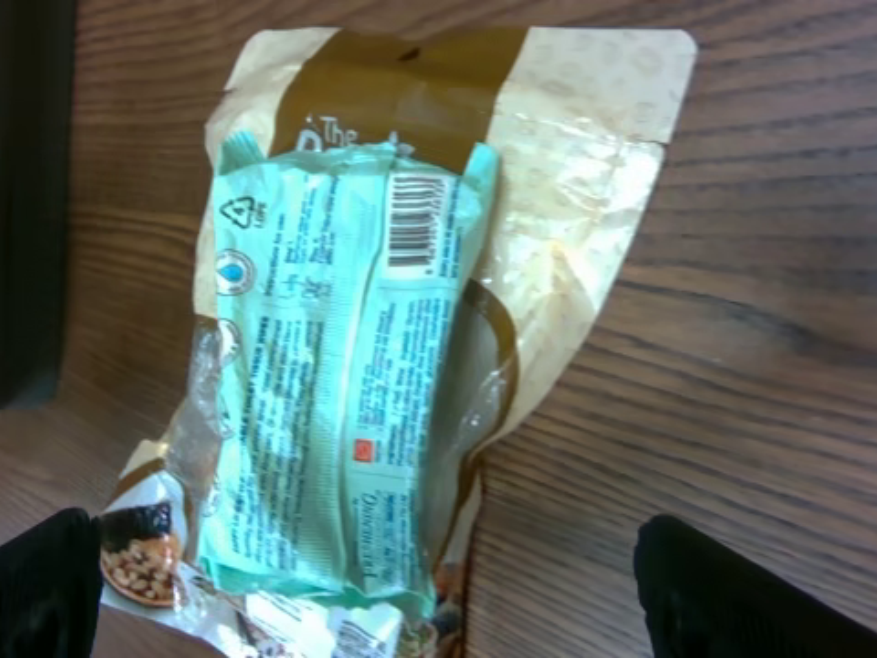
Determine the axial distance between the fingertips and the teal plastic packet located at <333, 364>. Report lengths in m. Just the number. 0.058
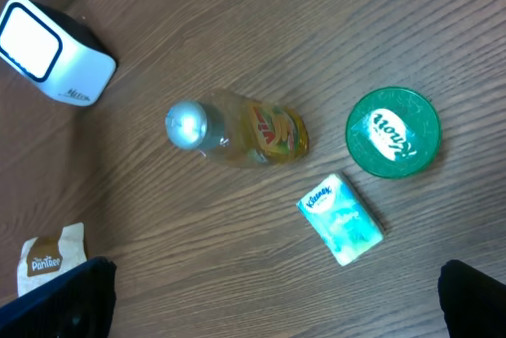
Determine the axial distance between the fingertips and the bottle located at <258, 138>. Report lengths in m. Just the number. 0.156
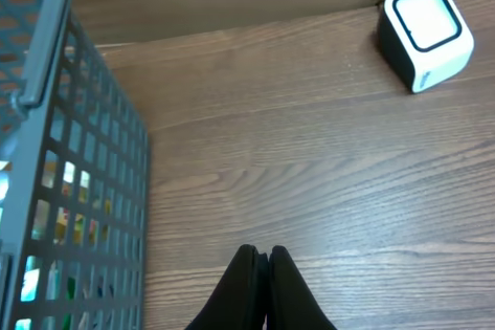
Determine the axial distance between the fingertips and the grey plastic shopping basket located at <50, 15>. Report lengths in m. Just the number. 0.178
